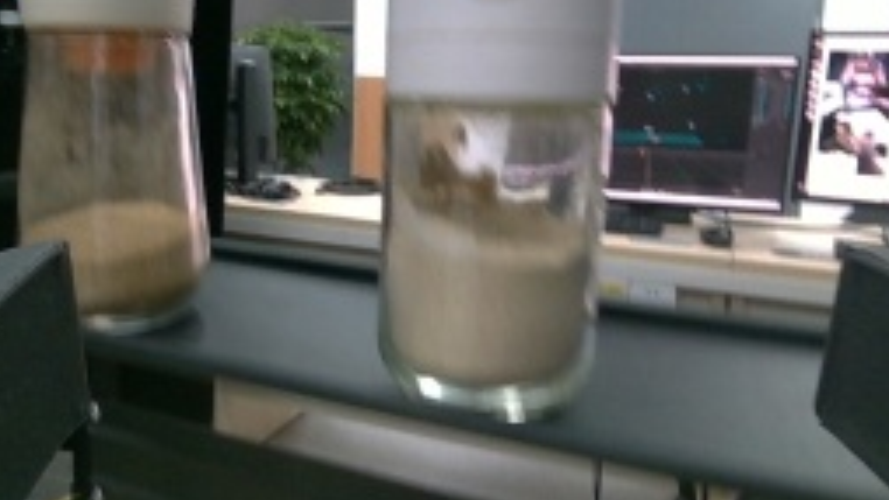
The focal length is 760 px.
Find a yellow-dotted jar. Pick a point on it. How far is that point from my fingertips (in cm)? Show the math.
Where the fingertips would meet: at (441, 264), depth ≈ 11.2 cm
Yellow-dotted jar: at (495, 152), depth ≈ 19.0 cm
Forward = object depth - fingertip depth = 19.0 - 11.2 = 7.8 cm
Right of the fingertips ≈ 2.0 cm
Down from the fingertips ≈ -2.3 cm
Distance = √(forward² + right² + down²) = √(7.8² + 2.0² + (-2.3)²) = 8.4 cm
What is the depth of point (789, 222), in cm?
176.6
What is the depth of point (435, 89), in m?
0.19
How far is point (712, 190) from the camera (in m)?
1.76
